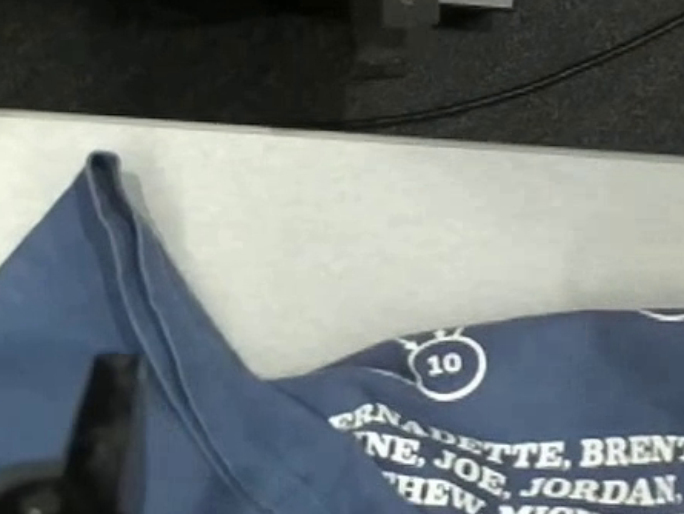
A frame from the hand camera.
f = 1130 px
Report the point-to-point distance between the spot at (495, 400) and the printed letters @ (555, 490).
a: 3 cm
b: 4 cm
Answer: b
Under 20 cm from the camera, the printed letters @ (555, 490)?
a: Yes
b: No
Answer: b
Estimate the distance from the camera to the spot at (331, 305).
a: 86 cm
b: 42 cm
c: 10 cm
d: 21 cm
Answer: b
Any idea how far the spot at (349, 96) is from the spot at (331, 305)?
a: 119 cm
b: 189 cm
c: 75 cm
d: 300 cm
Answer: c
From the camera's point of view, is the spot at (226, 380) more than 20 cm away?
a: Yes
b: No
Answer: a
Tell me if the spot at (535, 174) is beyond 90 cm from the camera.
a: Yes
b: No
Answer: b
is the camera less than 31 cm away from the spot at (162, 340)
a: No
b: Yes
Answer: a
